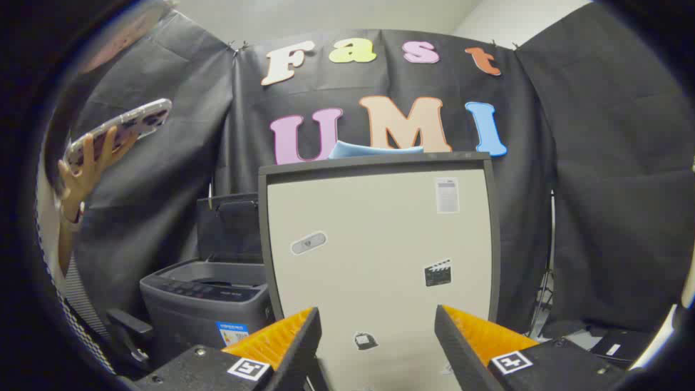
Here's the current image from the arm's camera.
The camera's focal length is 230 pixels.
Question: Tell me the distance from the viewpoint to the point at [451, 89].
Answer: 0.850 m

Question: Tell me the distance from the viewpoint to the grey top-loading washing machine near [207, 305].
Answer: 0.311 m

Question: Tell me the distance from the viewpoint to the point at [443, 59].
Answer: 0.881 m

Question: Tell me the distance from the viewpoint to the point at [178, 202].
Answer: 0.759 m

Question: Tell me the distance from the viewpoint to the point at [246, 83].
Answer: 0.983 m

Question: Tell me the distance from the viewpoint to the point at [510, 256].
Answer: 0.736 m

